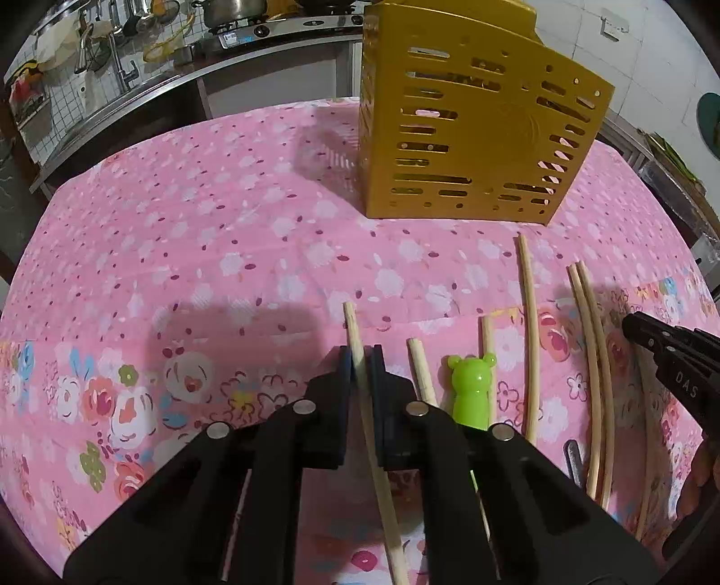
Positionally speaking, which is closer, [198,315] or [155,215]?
[198,315]

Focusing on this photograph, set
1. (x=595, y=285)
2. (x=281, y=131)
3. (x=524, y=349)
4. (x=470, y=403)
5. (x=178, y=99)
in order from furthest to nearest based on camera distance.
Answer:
(x=178, y=99), (x=281, y=131), (x=595, y=285), (x=524, y=349), (x=470, y=403)

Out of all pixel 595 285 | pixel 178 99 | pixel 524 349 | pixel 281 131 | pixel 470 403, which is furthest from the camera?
pixel 178 99

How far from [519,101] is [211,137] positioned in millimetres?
286

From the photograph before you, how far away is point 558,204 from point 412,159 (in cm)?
12.9

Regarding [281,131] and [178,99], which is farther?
[178,99]

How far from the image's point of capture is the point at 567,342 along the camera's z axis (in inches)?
5.19

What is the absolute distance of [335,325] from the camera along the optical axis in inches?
5.32

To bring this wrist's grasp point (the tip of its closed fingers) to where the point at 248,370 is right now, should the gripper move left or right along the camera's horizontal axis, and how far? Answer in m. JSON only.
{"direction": "left", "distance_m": 0.052}

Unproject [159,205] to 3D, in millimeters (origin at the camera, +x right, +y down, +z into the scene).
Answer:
(-167, -68, 181)

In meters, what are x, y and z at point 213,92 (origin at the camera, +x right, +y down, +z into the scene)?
(-0.468, -0.624, 0.635)

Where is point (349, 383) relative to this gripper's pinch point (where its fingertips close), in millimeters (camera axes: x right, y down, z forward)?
(-3, -1, -38)

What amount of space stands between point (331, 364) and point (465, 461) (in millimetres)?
80

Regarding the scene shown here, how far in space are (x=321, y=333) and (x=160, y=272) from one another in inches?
4.53

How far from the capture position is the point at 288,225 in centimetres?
16.8

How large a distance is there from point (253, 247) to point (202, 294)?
0.042m

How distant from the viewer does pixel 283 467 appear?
0.053m

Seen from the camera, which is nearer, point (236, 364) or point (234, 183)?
point (236, 364)

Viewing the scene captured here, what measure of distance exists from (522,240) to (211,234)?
8.27 inches

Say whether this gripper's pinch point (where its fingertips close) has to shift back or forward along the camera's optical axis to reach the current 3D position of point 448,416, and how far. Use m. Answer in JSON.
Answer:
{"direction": "back", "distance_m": 0.057}

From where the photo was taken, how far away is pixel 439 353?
129mm

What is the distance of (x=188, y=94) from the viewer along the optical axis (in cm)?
59.1

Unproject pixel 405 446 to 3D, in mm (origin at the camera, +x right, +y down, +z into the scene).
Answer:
(12, 43, 66)

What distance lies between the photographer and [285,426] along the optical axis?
6.8 centimetres

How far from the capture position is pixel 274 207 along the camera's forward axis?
177mm

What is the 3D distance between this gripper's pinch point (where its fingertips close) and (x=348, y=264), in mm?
53

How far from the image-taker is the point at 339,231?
6.57 inches
